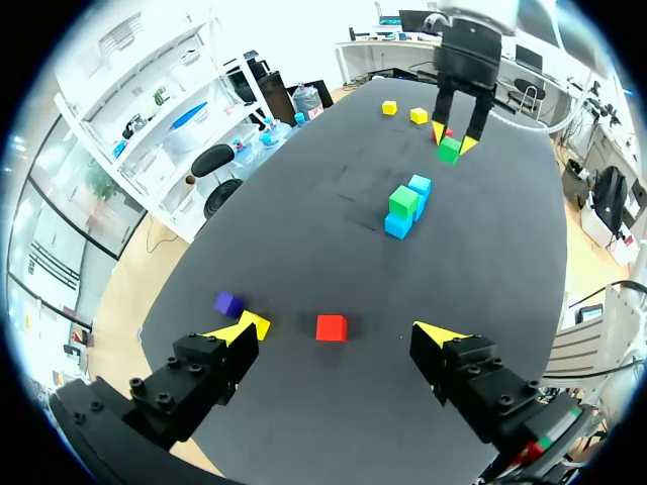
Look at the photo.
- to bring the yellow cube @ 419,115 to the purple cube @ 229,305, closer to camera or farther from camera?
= closer
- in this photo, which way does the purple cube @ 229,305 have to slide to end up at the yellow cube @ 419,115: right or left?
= right
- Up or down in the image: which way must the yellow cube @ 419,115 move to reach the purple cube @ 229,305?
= down
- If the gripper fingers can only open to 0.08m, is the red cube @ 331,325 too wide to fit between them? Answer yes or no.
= no
